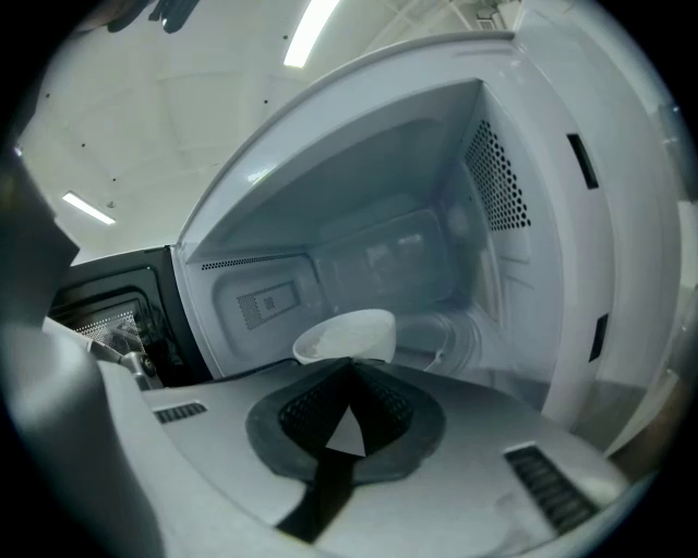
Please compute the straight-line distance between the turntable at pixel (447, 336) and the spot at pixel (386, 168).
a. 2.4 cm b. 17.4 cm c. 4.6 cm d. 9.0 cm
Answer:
b
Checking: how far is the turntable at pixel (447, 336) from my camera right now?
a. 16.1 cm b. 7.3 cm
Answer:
a
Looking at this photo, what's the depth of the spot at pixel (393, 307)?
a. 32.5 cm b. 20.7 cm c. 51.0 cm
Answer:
a
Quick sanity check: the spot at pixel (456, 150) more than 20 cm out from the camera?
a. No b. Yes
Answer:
a
